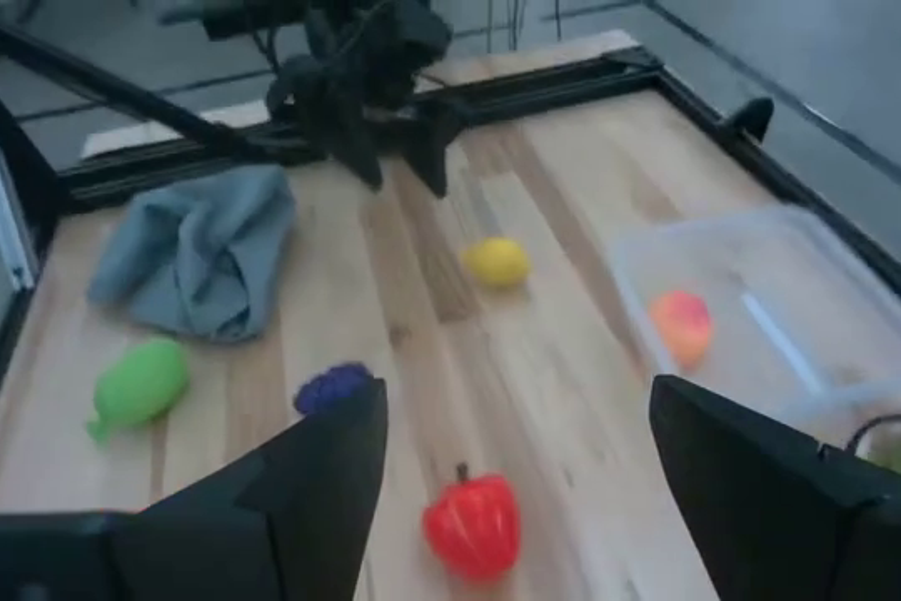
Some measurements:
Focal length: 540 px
Input: If this image were projected onto a see-through screen, is the peach-coloured round fruit near 679,316 on the left or right for viewers on the projector's side?
Output: Right
Input: If x-coordinates increased from the right edge toward the left edge, would the peach-coloured round fruit near 679,316 have a lower x-coordinate than the red tomato-like fruit near 473,518?
Output: Yes
